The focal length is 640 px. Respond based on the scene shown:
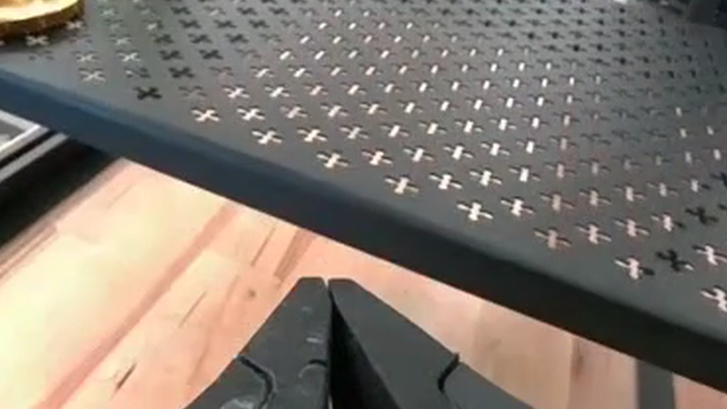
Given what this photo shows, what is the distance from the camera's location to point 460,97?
186 mm

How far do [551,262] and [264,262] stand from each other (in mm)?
203

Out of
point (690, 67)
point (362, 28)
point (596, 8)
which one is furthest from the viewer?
point (596, 8)

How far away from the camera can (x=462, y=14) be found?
0.24 metres

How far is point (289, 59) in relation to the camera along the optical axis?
0.596 feet

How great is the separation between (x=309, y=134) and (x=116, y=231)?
193 mm

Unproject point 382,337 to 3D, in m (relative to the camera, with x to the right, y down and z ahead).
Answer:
(0.002, 0.017, 0.082)

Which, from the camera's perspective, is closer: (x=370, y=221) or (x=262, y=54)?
(x=370, y=221)

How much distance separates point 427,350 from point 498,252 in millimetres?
55

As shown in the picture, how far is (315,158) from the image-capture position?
14.2 centimetres

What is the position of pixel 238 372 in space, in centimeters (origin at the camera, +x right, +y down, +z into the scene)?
(-1.4, 1.9, 7.1)

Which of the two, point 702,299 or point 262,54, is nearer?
point 702,299

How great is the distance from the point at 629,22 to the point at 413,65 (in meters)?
0.12

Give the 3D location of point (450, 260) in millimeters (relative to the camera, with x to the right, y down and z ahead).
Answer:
(17, 11, 132)

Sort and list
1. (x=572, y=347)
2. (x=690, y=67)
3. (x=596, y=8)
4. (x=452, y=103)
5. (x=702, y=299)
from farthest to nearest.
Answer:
(x=572, y=347)
(x=596, y=8)
(x=690, y=67)
(x=452, y=103)
(x=702, y=299)

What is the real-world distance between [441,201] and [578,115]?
7.3cm

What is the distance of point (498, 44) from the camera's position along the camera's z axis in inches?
8.90

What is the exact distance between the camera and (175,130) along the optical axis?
0.14 meters

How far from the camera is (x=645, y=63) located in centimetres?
24.0

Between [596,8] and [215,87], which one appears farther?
[596,8]

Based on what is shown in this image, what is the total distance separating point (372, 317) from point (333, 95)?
0.09m

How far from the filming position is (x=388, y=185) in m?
0.14

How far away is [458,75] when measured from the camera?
0.20 metres
